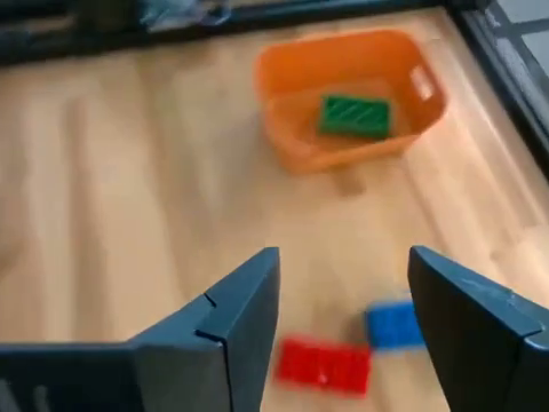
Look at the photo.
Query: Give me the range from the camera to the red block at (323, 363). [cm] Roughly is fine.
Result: I'd say 26 cm.
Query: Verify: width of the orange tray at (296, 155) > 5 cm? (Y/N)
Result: Y.
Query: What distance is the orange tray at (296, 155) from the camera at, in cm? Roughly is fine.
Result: That's 31 cm.
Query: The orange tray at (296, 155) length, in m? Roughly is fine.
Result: I make the orange tray at (296, 155) about 0.16 m.
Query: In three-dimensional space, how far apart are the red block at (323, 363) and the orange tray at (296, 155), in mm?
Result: approx 159 mm
